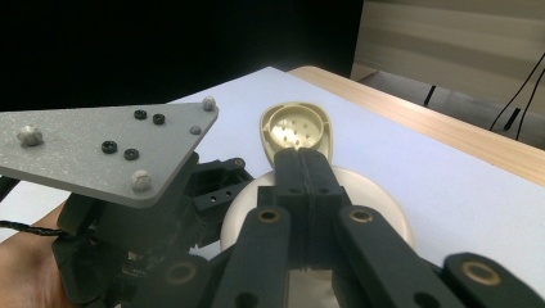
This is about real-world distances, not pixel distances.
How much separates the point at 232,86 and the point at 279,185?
0.430m

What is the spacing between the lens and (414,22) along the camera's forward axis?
1274mm

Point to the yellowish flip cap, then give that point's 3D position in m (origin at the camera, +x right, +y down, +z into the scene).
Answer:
(296,130), at (0.010, -0.010, 0.115)

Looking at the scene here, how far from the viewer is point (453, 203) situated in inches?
10.03

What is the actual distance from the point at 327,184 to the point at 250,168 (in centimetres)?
23.4

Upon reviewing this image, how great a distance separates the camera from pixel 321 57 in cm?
107.7

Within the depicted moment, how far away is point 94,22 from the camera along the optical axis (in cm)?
53.1

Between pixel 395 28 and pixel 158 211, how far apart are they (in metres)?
1.550

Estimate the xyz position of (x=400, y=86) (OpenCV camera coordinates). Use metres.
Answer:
(0.846, -0.447, 1.821)

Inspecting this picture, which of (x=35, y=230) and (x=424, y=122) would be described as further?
(x=424, y=122)

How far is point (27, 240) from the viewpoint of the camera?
12.6 cm

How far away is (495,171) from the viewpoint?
0.929 feet

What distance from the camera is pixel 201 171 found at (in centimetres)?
16.6

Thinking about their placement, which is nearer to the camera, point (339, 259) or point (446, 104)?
point (339, 259)

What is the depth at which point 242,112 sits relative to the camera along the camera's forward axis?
0.414m

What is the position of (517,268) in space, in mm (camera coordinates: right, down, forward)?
(181, 84, 204)

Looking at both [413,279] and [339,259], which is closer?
[413,279]

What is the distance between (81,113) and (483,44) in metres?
1.443
